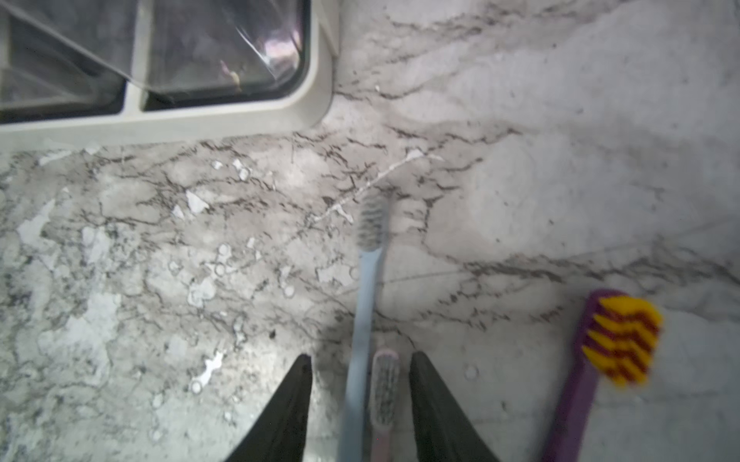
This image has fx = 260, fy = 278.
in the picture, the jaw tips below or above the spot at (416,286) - below
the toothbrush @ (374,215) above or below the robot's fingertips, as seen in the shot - above
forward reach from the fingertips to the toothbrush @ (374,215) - 3.1 cm
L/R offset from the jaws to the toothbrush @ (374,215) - 0.5 cm right
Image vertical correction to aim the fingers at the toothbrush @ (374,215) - up
